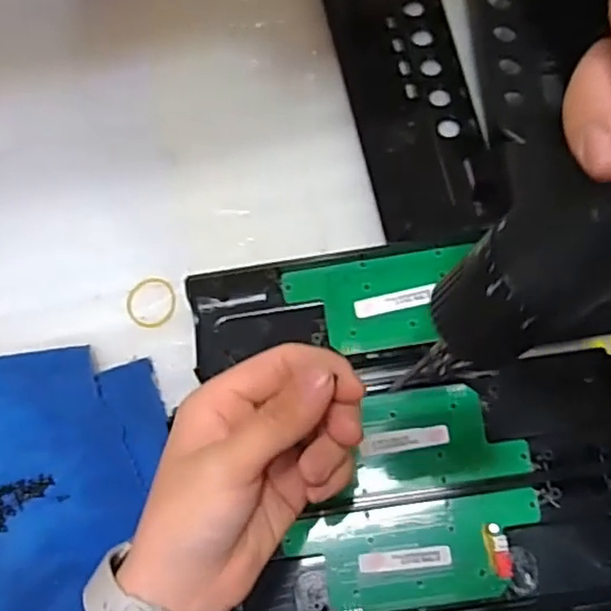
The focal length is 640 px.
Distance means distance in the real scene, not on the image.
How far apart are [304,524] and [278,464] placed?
0.070 m

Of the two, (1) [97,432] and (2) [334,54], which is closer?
(1) [97,432]

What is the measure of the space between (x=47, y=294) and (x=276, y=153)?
165 millimetres

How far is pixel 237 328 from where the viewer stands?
0.381m

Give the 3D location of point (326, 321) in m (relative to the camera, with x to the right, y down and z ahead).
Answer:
(0.012, 0.013, 0.375)

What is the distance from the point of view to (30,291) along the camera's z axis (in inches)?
16.05

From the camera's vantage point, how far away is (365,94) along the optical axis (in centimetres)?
43.5

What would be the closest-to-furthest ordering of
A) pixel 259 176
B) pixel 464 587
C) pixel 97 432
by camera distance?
1. pixel 464 587
2. pixel 97 432
3. pixel 259 176

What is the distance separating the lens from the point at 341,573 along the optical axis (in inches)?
12.57

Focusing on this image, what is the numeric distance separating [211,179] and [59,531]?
0.756ft

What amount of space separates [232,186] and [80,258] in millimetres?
103

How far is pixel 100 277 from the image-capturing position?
0.406 m

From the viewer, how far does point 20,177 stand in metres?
0.444

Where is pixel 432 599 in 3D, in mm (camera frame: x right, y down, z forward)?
(67, 155, 311)

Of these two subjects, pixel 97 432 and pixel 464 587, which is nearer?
pixel 464 587

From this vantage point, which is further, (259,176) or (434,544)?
(259,176)

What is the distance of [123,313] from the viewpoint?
39.5cm

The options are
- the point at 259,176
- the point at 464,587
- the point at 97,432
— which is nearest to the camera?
the point at 464,587

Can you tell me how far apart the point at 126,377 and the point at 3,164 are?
173mm

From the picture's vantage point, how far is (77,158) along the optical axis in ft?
1.462

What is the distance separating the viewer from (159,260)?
408mm

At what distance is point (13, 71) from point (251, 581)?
0.382 meters

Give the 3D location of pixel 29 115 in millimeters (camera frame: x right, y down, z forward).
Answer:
(-178, -114, 464)
